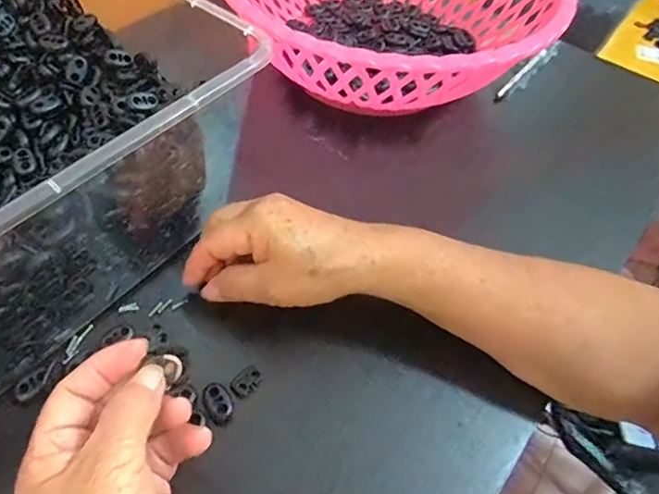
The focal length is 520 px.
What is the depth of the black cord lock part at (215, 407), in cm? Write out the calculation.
Opposite edges: (217, 382), (217, 426)
Real size ~ 2.5 cm
Size in the image = 426 - 382 = 44 px
Distance = focal length * real size / size in the image = 520 * 2.5 / 44 = 29.5 cm
